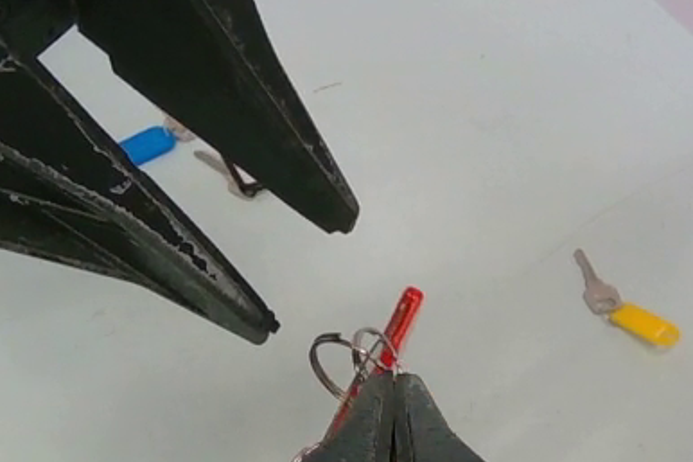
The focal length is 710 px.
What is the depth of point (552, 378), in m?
0.436
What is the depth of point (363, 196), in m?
0.477
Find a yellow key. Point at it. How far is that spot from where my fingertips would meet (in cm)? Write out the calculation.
Where the fingertips would meet: pixel (393, 389), depth ≈ 14.9 cm
Yellow key: pixel (632, 319), depth ≈ 46.3 cm
Forward = object depth - fingertip depth = 46.3 - 14.9 = 31.4 cm
Right of the fingertips ≈ 15.5 cm
Down from the fingertips ≈ -1.1 cm
Straight-line distance = sqrt(forward^2 + right^2 + down^2) = sqrt(31.4^2 + 15.5^2 + (-1.1)^2) = 35.0 cm
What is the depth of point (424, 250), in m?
0.464
